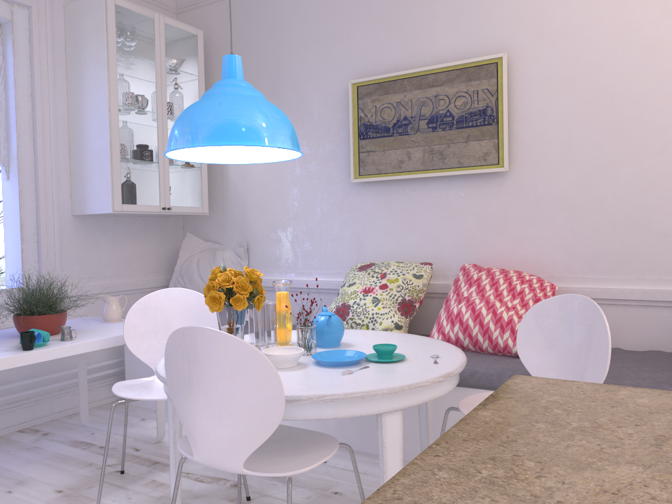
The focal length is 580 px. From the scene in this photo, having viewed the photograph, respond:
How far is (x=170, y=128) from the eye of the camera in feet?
12.7

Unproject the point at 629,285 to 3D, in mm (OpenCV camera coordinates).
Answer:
(1455, 165, 2890)

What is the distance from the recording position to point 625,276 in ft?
9.53

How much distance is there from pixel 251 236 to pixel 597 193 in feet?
7.46

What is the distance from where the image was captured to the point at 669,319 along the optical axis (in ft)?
9.22

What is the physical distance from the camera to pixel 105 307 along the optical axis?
126 inches

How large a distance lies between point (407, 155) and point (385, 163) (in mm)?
152

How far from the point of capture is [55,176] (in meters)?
3.58

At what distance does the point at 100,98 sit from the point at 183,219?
1.22 meters

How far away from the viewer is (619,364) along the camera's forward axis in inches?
99.4

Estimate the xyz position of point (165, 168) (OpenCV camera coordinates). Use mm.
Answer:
(-1121, -551, 3832)

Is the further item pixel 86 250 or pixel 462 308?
pixel 86 250

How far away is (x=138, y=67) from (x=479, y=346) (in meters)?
2.66

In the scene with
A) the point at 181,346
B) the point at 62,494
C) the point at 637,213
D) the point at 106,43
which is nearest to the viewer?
the point at 181,346

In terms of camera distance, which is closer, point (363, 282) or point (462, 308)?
point (462, 308)

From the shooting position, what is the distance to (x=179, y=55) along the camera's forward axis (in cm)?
394

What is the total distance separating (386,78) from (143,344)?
6.72 ft

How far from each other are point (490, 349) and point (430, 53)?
1747 millimetres

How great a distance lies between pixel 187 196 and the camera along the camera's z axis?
4.00 meters

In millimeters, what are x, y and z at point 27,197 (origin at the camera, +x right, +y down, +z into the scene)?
(-1846, -328, 3480)

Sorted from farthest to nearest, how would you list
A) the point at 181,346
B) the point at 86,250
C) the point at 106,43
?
the point at 86,250, the point at 106,43, the point at 181,346

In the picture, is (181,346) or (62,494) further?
(62,494)

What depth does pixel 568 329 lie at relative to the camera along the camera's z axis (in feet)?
6.97
